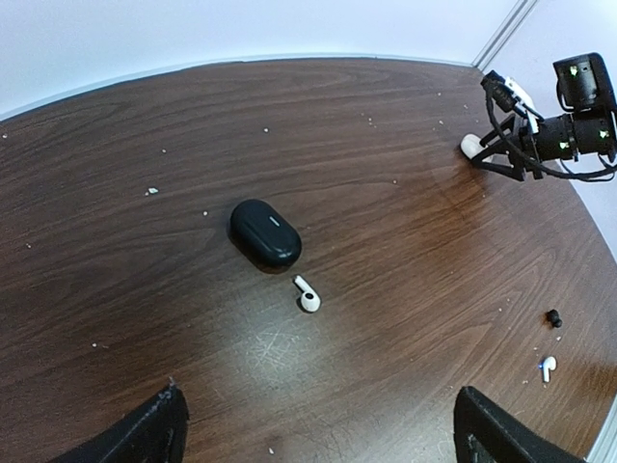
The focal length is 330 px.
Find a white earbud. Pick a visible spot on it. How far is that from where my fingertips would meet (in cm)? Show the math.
Where the fingertips would meet: at (320, 409), depth: about 9.3 cm
White earbud: at (309, 299), depth: about 25.8 cm
Forward = object depth - fingertip depth = 25.8 - 9.3 = 16.5 cm
Right of the fingertips: about -0.7 cm
Down from the fingertips: about -0.6 cm
Total distance = sqrt(forward^2 + right^2 + down^2) = sqrt(16.5^2 + (-0.7)^2 + (-0.6)^2) = 16.5 cm
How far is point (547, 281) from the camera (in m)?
0.376
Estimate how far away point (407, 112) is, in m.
0.436
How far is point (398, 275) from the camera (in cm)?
30.3
